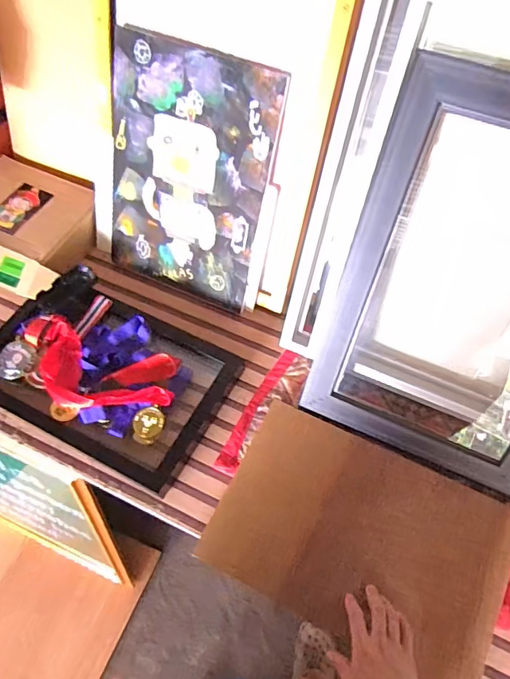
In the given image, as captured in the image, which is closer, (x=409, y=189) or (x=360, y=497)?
(x=409, y=189)

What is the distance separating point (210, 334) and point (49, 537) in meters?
0.809

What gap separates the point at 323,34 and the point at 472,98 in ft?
0.741

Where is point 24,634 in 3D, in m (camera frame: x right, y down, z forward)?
(-0.634, 0.818, 1.262)

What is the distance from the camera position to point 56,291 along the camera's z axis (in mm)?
877

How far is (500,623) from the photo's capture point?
1.977 ft

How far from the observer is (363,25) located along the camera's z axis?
1.906ft

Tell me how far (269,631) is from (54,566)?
65.1cm

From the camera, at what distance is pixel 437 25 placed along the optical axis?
564mm

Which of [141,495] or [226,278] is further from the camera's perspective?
[226,278]

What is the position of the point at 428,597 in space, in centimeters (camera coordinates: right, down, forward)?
(24.6, 36.7, 62.0)

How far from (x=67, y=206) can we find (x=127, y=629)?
1.116m

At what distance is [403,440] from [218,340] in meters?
0.377

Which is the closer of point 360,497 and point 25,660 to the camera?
point 360,497

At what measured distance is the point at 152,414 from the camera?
760mm

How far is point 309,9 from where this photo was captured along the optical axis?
64.5 centimetres

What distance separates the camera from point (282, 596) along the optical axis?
64.7 centimetres

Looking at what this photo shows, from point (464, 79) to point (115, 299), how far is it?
63.9 cm

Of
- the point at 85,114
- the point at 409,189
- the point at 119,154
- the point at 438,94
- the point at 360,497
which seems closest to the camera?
the point at 438,94

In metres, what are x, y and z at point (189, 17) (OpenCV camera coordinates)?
(-0.096, -0.480, 0.740)

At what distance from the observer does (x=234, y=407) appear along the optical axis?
0.802 metres

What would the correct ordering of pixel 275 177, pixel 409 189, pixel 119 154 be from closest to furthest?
pixel 409 189
pixel 275 177
pixel 119 154

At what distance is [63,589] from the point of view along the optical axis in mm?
1313
